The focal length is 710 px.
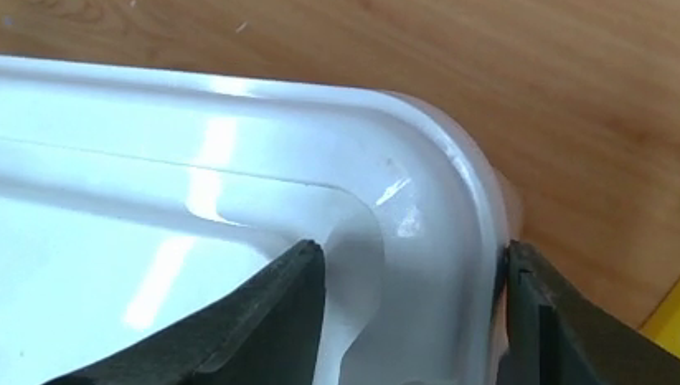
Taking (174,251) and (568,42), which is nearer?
(174,251)

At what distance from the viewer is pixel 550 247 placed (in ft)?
0.899

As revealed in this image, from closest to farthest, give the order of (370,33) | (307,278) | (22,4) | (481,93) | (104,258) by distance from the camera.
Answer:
(307,278) → (104,258) → (481,93) → (370,33) → (22,4)

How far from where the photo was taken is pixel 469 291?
0.130 meters

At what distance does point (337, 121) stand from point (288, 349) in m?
0.045

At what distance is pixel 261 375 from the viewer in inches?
3.92

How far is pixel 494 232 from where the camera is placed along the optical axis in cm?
13.2

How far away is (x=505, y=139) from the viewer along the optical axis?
27.9 centimetres

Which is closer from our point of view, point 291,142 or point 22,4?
point 291,142

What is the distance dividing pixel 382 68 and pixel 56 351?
0.570 feet

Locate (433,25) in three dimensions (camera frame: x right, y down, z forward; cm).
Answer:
(3.9, -6.9, 29.0)

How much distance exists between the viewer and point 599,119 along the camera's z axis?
26.2 cm

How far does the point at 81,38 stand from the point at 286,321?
305 mm

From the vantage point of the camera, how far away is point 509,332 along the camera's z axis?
130 millimetres

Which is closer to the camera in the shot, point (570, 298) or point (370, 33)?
point (570, 298)

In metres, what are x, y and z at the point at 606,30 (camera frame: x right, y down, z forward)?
(0.102, -0.062, 0.258)

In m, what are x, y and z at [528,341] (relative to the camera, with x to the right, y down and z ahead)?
(0.028, 0.022, 0.103)

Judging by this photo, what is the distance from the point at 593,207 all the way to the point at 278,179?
165 millimetres

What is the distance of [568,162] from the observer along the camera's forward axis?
26.8 cm

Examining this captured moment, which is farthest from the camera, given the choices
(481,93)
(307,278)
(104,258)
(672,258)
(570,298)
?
(481,93)

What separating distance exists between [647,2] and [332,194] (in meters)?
0.176

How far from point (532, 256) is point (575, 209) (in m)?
0.151

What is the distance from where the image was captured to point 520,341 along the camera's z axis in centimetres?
11.1
